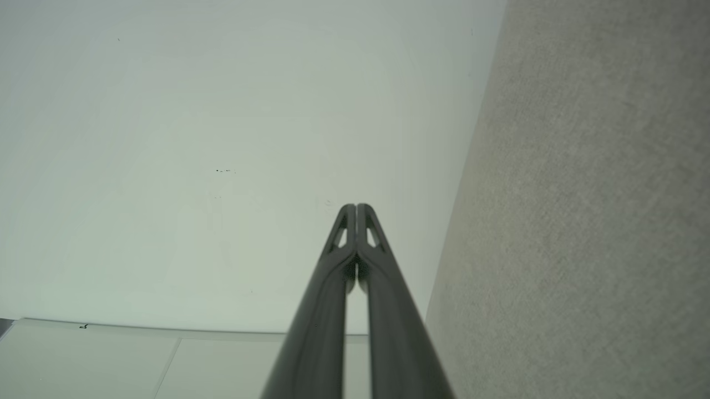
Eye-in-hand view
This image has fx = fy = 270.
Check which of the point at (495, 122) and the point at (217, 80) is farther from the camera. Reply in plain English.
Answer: Between the point at (495, 122) and the point at (217, 80), the one lying at greater depth is the point at (217, 80).
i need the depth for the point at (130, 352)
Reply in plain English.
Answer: From where the picture was taken, the point at (130, 352) is about 81.1 centimeters away.
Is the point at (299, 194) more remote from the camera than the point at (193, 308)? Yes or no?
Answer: no
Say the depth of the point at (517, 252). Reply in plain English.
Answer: Along the camera's viewing axis, the point at (517, 252) is 23.6 centimeters out.
